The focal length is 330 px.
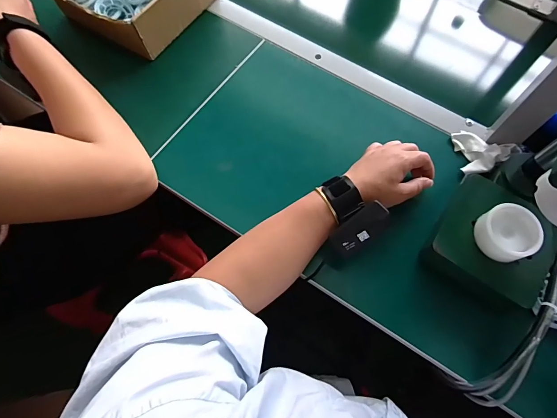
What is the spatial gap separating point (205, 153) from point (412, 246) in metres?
0.318

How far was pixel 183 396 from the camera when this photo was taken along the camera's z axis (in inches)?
8.71

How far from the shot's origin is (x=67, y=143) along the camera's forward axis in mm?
365

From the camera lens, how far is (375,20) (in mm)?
1138

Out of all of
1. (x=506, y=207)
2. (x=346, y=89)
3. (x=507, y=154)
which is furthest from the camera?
(x=346, y=89)

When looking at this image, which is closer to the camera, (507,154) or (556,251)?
(556,251)

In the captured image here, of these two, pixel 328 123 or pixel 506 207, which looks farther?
pixel 328 123

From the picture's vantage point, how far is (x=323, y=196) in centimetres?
38.6

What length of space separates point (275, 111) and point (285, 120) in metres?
0.023

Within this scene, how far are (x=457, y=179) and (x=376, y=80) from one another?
0.680 ft

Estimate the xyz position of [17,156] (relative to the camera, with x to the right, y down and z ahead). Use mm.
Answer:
(-245, -50, 331)

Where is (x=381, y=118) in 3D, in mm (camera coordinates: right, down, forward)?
(161, -141, 502)

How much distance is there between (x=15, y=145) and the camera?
1.112ft

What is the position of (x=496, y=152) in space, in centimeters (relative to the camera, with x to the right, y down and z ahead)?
(30.6, -8.0, 43.9)

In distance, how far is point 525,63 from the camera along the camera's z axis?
64.7 cm

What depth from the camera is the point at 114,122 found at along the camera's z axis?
0.419m

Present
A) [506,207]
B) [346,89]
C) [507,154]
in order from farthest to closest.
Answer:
[346,89], [507,154], [506,207]

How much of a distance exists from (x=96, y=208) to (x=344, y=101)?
14.72 inches

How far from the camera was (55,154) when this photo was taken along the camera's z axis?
1.155 ft

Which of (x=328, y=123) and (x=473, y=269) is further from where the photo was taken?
(x=328, y=123)

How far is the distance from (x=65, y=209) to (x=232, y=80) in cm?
30.4

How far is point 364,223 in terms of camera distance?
0.360 m

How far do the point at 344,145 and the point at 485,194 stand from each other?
205mm
